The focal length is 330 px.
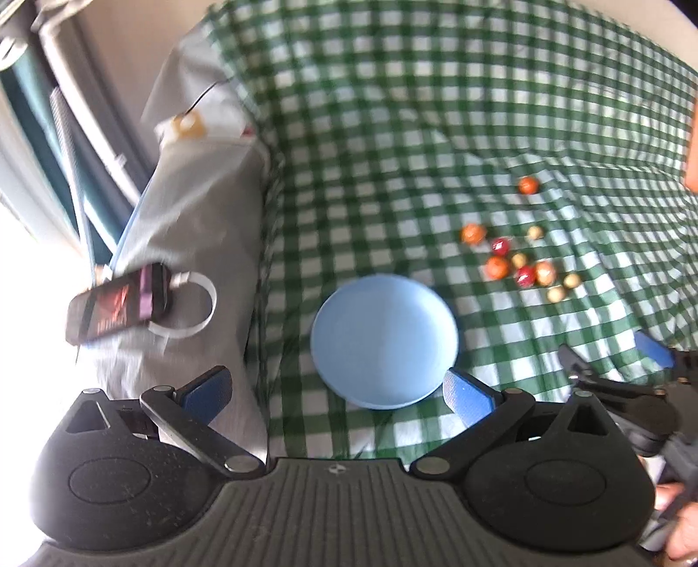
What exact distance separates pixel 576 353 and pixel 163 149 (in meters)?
0.751

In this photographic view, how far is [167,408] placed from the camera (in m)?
0.080

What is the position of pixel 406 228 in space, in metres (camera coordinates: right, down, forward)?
(0.118, -0.109, 0.559)

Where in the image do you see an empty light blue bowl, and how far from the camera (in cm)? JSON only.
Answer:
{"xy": [384, 339], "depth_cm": 44.5}

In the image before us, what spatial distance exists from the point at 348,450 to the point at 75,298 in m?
0.399

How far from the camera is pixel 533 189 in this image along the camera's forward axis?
1.875 feet

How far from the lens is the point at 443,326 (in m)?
0.435

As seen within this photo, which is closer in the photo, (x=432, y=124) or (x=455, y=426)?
(x=455, y=426)

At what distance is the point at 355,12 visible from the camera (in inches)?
17.95

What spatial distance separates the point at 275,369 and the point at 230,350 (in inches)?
4.04

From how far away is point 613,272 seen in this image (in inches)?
18.46

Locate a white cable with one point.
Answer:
(213, 301)

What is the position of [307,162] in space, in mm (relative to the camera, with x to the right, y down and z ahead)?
(-68, -274, 657)

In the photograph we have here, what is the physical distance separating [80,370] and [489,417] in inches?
15.05

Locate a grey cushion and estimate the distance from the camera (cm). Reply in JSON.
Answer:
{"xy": [196, 209], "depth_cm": 39.7}

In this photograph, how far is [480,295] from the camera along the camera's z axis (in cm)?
47.7

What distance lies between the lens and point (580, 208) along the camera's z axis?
0.545m

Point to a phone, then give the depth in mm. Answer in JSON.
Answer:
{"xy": [118, 302], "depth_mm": 306}

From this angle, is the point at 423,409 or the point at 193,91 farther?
the point at 193,91

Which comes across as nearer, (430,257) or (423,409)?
(423,409)

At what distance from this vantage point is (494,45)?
0.489 metres
